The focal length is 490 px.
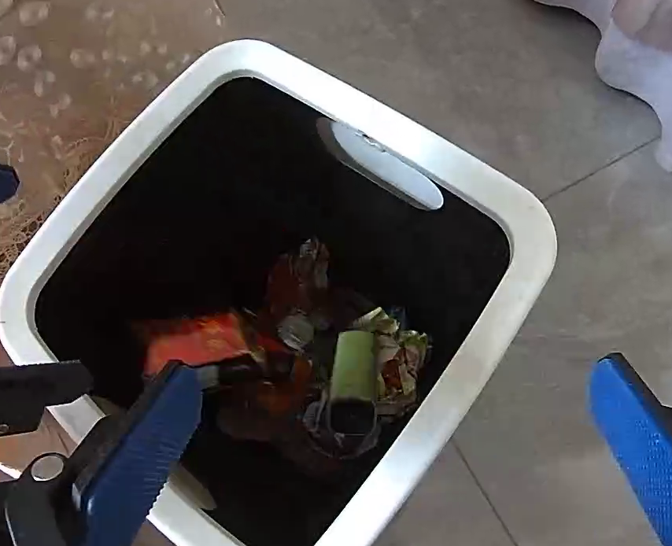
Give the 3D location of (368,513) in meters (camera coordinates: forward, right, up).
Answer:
(0.161, 0.010, -0.088)

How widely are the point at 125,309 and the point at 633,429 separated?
10.98 inches

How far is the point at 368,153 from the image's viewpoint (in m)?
0.242

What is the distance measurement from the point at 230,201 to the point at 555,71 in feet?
1.621

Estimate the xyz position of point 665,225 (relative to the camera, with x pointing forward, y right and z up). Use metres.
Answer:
(0.483, 0.393, 0.051)

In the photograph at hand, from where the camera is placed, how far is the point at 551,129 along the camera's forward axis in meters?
0.537

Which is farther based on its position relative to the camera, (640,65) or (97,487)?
(640,65)

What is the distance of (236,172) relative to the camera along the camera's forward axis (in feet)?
0.995

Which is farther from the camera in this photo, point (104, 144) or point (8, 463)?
point (104, 144)

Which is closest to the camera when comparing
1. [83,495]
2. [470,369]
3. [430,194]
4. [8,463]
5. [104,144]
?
[83,495]

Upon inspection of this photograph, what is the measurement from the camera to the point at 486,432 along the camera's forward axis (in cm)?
43.9

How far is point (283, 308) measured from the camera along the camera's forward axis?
16.65 inches

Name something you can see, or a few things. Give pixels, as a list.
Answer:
- red cigarette pack (196, 345)

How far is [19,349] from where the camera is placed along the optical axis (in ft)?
0.621

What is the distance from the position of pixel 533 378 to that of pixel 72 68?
521 mm

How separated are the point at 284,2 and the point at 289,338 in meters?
0.522

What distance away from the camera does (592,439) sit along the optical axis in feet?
1.387

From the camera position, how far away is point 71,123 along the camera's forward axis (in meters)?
0.405
